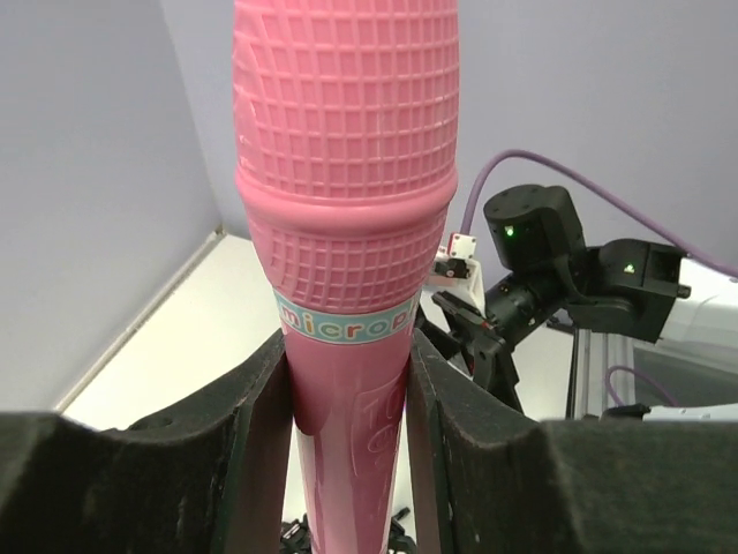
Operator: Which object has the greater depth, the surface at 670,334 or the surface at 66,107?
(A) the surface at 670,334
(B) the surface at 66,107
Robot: B
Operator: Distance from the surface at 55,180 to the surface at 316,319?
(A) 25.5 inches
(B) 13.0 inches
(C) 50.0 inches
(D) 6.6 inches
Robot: A
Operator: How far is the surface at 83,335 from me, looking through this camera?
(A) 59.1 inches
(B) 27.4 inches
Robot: B
